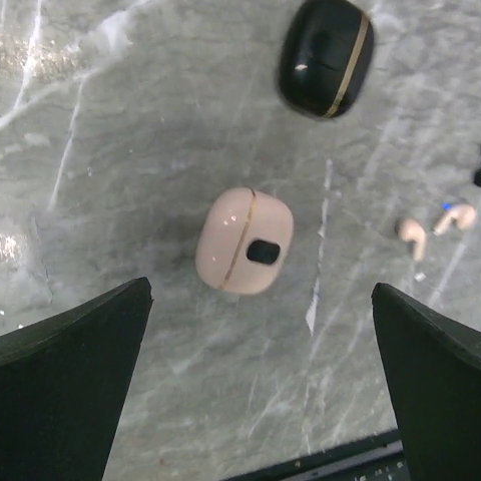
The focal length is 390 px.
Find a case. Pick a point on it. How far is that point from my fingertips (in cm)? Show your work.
Where the fingertips would meet: pixel (259, 289), depth ≈ 14.9 cm
Case: pixel (329, 47), depth ≈ 17.8 cm
Ahead = object depth - fingertip depth = 17.8 - 14.9 = 2.9 cm
Right of the fingertips ≈ 3.0 cm
Down from the fingertips ≈ -10.7 cm
Straight-line distance = √(ahead² + right² + down²) = √(2.9² + 3.0² + (-10.7)²) = 11.5 cm
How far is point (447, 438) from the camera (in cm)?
8.3
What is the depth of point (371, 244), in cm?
25.2
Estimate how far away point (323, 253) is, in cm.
23.9
